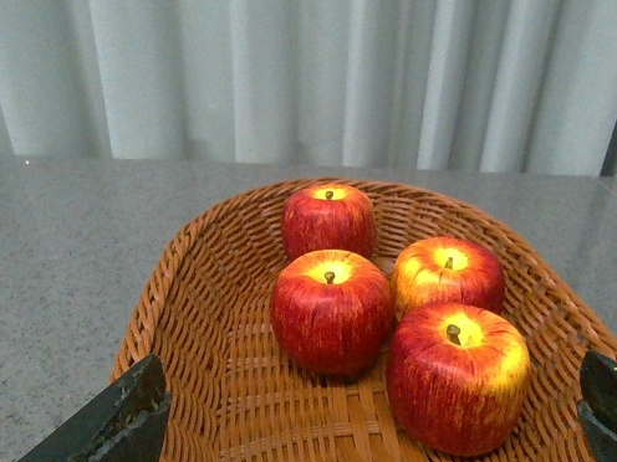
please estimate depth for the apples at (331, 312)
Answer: 259 millimeters
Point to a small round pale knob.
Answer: can't see any small round pale knob
